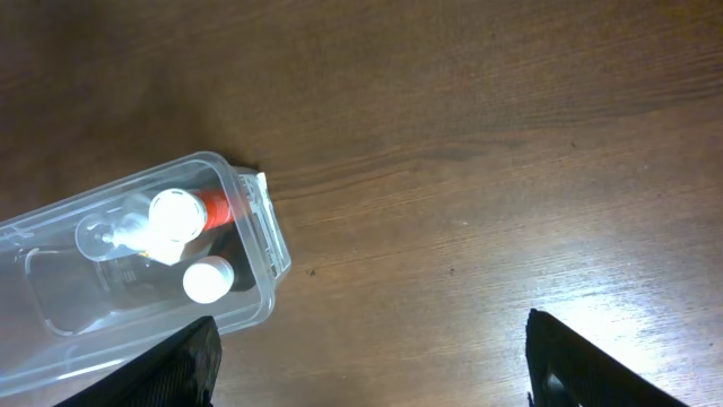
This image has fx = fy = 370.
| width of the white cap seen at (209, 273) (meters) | 0.035 |
